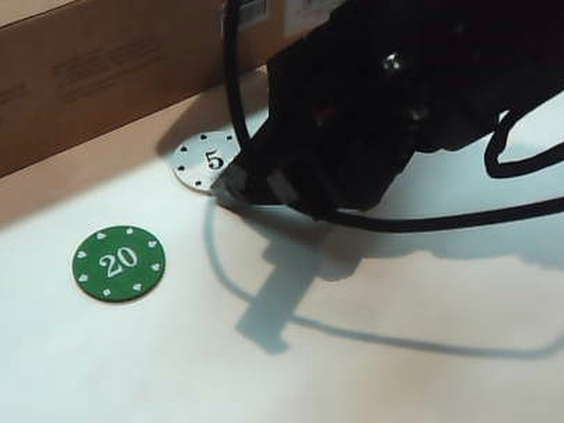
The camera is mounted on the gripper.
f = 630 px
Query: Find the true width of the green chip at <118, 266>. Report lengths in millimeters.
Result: It measures about 38 mm.
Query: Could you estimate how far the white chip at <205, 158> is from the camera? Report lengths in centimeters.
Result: It's roughly 29.6 cm from the lens.
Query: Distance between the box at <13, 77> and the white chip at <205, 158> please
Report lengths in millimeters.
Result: Around 88 mm, point to point.
